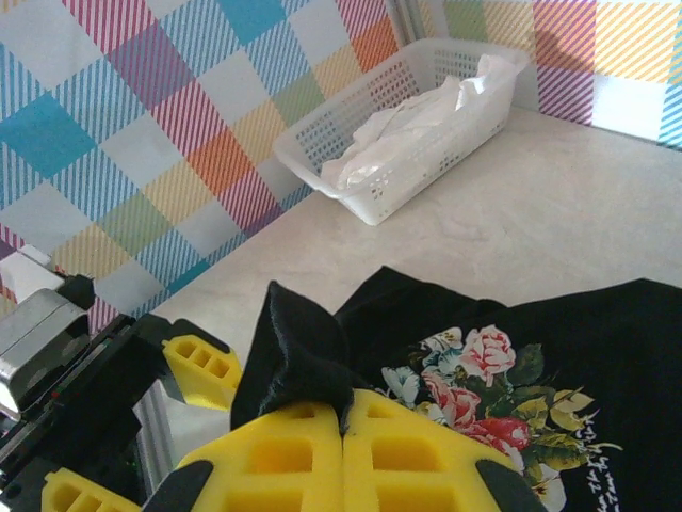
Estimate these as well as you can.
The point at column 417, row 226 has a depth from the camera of 59 cm.
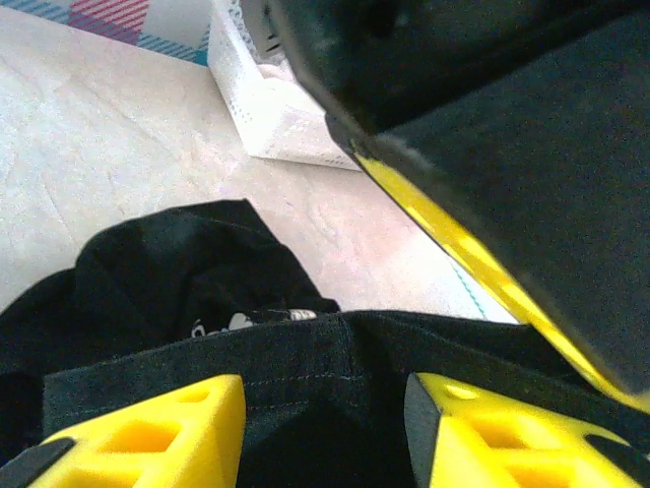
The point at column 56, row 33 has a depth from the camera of 44 cm.
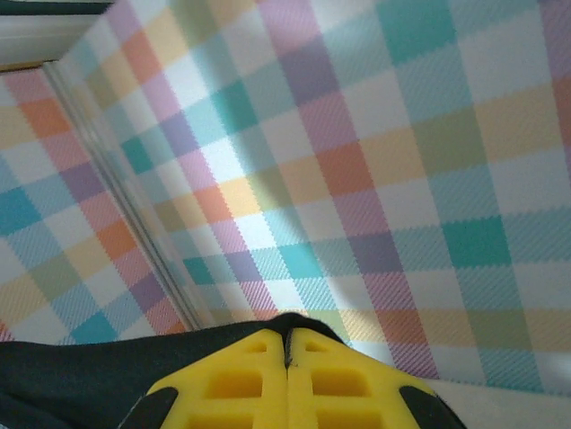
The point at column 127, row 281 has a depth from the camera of 96 cm.
